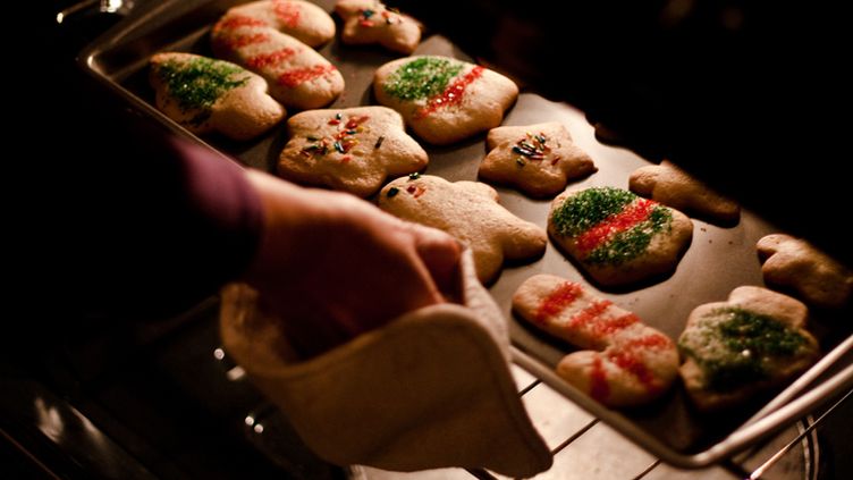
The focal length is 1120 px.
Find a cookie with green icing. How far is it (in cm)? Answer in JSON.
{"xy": [618, 234], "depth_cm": 53.3}
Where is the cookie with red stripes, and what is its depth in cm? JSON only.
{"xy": [600, 342], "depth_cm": 49.1}
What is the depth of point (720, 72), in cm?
32.9
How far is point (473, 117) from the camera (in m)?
0.592
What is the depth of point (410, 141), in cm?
58.7
